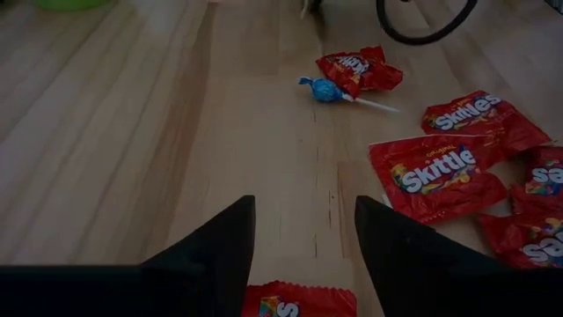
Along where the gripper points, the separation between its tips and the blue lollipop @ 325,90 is 0.157 metres.
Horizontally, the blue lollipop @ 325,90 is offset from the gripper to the right.
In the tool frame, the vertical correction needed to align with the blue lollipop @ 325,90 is 0.029 metres up.
